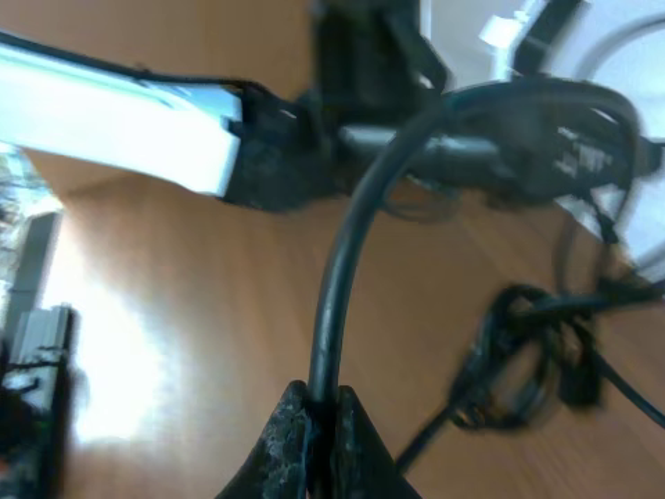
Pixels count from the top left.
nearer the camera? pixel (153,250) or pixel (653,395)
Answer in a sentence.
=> Pretty sure it's pixel (653,395).
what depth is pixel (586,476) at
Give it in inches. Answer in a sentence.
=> I'd estimate 16.7 inches.
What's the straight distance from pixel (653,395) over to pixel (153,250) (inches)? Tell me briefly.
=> Straight line: 27.9 inches.
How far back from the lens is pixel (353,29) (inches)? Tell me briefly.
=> About 10.0 inches from the camera.
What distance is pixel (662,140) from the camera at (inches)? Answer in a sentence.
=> Its depth is about 19.4 inches.
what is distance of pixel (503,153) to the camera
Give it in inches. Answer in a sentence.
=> I'd say 10.9 inches.
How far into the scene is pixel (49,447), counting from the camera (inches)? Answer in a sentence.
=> Its depth is about 19.6 inches.
